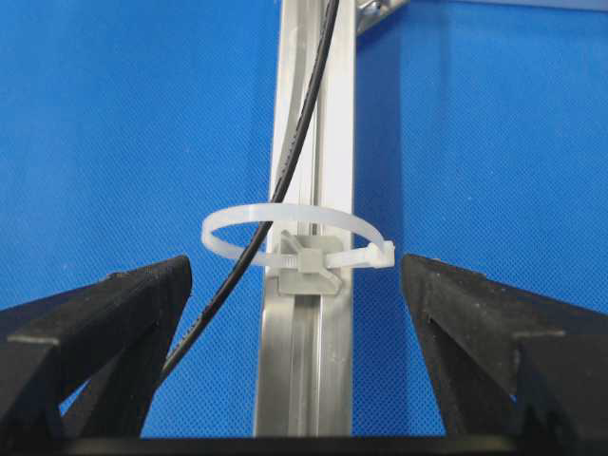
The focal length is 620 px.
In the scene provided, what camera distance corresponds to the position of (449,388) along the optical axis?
0.127 meters

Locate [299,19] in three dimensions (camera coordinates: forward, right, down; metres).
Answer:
(0.239, 0.000, -0.084)

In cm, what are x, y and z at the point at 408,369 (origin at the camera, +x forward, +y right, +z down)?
(21.6, 3.8, 4.6)

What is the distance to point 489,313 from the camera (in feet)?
0.343

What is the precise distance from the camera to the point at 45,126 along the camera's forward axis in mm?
250

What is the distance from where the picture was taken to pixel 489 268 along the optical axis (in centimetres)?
23.2

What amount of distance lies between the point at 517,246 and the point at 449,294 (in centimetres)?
12.6

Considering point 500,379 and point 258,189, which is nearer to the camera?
point 500,379

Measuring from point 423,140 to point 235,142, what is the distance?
0.077 metres

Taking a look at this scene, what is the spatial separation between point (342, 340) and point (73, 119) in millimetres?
147

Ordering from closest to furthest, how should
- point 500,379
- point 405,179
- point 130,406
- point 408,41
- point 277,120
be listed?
point 500,379, point 130,406, point 277,120, point 405,179, point 408,41

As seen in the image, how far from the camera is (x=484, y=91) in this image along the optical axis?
264 millimetres

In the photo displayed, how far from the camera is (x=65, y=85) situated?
25.9 cm

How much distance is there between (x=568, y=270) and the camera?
233 millimetres

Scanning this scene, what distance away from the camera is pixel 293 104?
0.223 meters

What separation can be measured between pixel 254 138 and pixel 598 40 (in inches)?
6.39

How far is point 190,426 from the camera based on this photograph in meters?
0.207

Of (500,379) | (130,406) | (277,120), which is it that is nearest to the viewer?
(500,379)

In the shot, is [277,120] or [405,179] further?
[405,179]

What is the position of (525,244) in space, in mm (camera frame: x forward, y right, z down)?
(237, 87, 3)

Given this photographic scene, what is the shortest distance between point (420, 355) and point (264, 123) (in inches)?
4.40

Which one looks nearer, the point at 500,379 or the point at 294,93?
the point at 500,379

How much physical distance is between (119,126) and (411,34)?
133 mm
